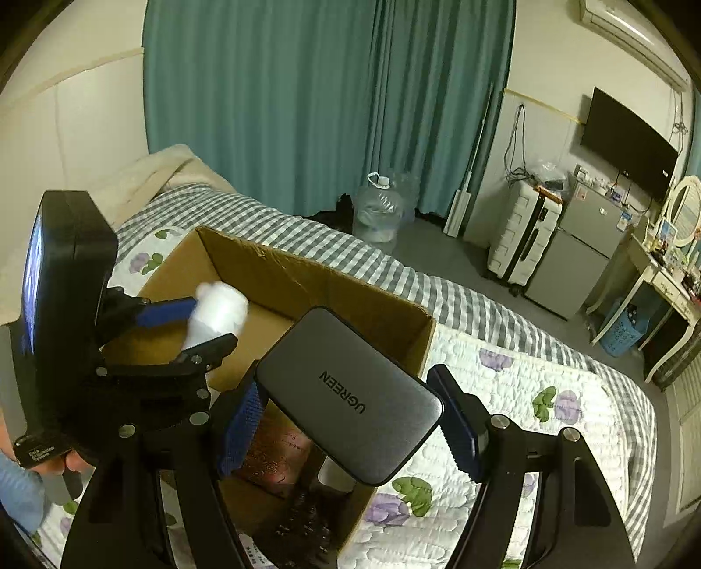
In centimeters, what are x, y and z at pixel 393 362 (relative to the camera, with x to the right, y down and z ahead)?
(1.5, 2.3, 8.9)

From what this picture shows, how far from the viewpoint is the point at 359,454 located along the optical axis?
7.6 centimetres

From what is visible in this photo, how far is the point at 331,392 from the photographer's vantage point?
8.6 centimetres

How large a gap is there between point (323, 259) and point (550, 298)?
1.558 m

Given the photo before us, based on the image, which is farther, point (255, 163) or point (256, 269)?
point (255, 163)

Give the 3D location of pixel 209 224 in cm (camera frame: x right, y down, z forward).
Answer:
(-23.8, -11.8, 40.5)

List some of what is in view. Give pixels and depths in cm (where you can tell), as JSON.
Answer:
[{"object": "water jug", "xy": [378, 210]}, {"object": "bottle", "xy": [217, 313], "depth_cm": 18.2}, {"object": "reddish packet", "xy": [275, 455], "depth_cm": 20.3}, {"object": "grey UGREEN charger", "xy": [345, 394], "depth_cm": 8.5}, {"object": "box", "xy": [324, 280], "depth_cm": 20.6}, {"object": "dark remote", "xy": [302, 529]}]

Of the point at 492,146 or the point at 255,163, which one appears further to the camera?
the point at 492,146

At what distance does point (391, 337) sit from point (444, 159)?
73.00 inches

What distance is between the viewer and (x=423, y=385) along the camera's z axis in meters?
0.084

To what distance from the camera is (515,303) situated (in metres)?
1.404

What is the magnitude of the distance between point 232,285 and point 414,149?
1.897 meters

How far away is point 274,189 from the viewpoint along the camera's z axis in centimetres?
136.1

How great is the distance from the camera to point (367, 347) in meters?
0.092

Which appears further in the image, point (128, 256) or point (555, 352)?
point (128, 256)

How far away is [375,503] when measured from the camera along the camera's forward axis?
18.3 centimetres

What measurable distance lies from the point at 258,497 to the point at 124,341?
0.176m

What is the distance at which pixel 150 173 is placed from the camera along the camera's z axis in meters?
0.491
